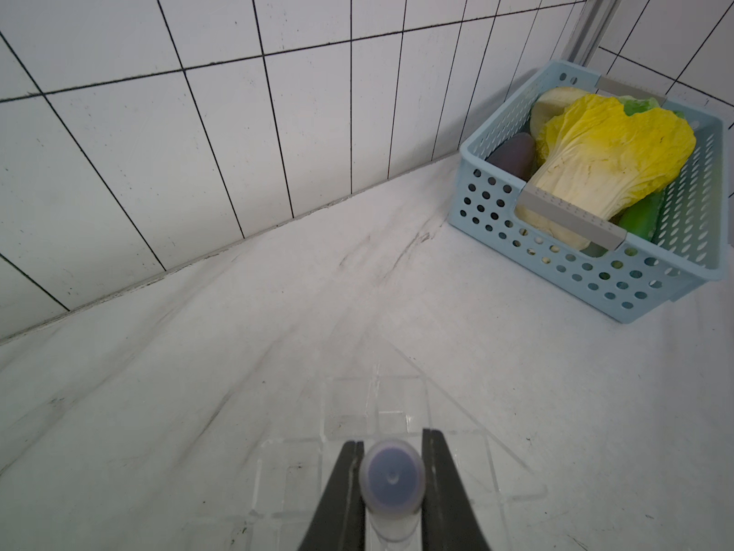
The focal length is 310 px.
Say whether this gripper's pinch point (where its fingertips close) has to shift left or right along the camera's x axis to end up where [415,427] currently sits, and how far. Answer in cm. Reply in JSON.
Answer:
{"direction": "right", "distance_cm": 3.1}

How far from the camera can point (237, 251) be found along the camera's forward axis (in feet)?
0.954

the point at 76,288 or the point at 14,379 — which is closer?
the point at 14,379

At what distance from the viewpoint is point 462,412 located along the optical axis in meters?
0.218

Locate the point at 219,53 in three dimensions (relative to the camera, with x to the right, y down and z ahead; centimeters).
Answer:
(-10.2, -14.3, 21.6)

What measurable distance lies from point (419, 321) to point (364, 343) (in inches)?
1.94

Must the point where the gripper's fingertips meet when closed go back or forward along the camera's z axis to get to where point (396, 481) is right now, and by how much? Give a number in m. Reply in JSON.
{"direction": "back", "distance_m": 0.024}

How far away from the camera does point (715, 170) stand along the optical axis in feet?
0.935

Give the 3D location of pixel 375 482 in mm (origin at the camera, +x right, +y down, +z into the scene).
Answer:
(2, 45, 71)

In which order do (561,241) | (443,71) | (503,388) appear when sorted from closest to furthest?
1. (503,388)
2. (561,241)
3. (443,71)

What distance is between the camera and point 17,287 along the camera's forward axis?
234 millimetres

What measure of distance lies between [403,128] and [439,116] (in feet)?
0.189

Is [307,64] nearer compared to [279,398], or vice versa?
[279,398]

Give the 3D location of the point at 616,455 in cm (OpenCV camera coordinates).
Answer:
(17.2, 11.7, 20.9)

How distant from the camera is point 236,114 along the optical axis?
0.247m

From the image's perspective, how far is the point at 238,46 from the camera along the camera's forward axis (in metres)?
0.220

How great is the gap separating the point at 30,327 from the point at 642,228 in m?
0.547

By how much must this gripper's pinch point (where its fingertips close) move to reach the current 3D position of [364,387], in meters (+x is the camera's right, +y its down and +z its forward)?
(-0.004, 0.025, 0.129)

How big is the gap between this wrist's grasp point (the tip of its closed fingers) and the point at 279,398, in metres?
0.140

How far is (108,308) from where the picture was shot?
9.87 inches

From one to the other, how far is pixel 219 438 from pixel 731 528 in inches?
13.07

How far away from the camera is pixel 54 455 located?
191mm

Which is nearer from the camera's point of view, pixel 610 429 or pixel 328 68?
pixel 610 429

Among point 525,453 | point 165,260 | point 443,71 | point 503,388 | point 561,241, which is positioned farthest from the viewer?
point 443,71

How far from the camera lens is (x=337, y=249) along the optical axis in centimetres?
29.9

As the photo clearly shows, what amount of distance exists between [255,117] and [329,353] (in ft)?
0.622

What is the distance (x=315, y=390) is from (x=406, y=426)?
6.7cm
